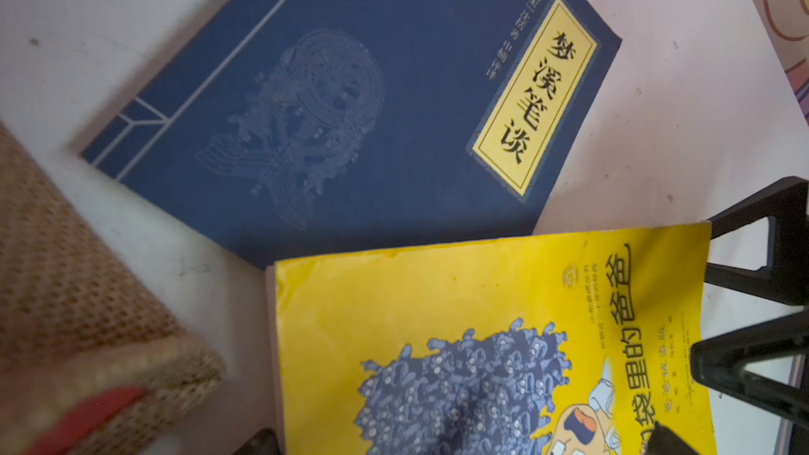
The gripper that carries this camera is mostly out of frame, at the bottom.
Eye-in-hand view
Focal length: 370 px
The left-right offset of the yellow book located at (x=484, y=368) with respect to the end effector is 0.008 m to the right.
For a straight-on approach to the yellow title label located at (x=521, y=122), shift the end effector 0.028 m to the right and 0.058 m up.
Distance from the claw tips to the navy book located at (x=367, y=111) is estimated at 0.104 m.
